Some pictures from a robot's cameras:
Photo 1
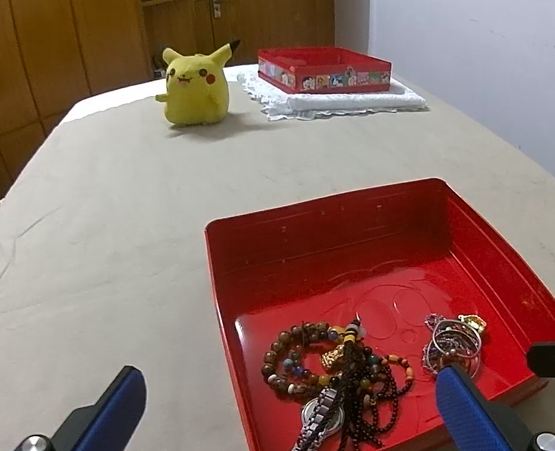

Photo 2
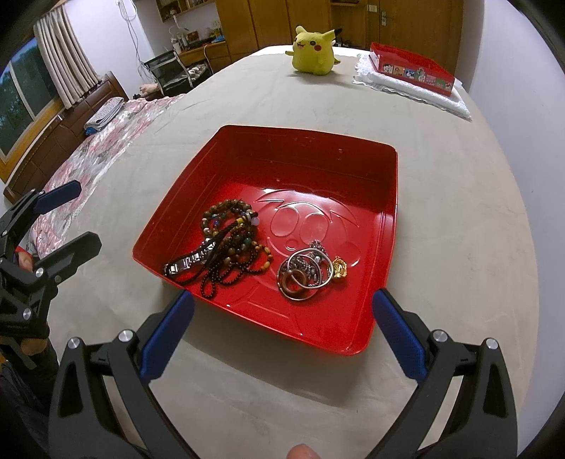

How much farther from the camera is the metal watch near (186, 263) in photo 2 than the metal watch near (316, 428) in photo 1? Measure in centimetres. 3.8 centimeters
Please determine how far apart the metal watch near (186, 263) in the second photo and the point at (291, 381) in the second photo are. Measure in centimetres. 18.5 centimeters
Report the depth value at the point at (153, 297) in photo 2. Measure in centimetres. 23.8 centimeters
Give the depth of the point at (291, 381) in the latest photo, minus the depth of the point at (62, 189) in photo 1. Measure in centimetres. -37.0 centimeters
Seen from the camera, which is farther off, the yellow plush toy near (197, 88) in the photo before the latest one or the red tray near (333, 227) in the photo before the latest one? The yellow plush toy
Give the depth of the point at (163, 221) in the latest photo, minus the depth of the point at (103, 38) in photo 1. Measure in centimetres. -141.8 centimeters
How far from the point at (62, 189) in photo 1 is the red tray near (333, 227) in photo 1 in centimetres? 46.6 centimeters
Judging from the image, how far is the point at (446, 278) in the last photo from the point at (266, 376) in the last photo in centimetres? 23.0 centimeters
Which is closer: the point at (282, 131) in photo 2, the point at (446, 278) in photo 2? The point at (446, 278) in photo 2
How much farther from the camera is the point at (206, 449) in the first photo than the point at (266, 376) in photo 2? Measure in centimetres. 4.2 centimeters
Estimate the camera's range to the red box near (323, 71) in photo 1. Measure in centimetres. 70.0 centimeters
